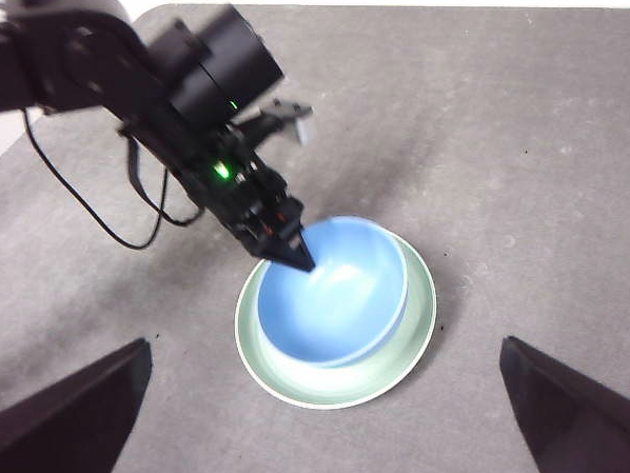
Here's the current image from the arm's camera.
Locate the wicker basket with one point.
No wicker basket visible.

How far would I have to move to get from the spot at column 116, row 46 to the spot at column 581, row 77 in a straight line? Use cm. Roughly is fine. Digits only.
54

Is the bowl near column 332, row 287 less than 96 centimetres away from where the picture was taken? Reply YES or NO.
YES.

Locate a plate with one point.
column 417, row 335

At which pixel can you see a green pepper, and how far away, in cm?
Not in view.

